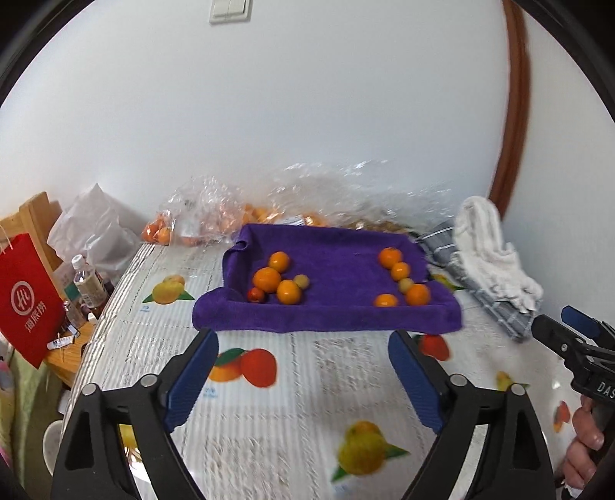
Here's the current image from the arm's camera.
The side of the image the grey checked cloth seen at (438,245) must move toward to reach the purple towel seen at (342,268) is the left.
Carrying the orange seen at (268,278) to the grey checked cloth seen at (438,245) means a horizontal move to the right in the frame.
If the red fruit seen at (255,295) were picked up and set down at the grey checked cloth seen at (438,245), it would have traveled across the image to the right.
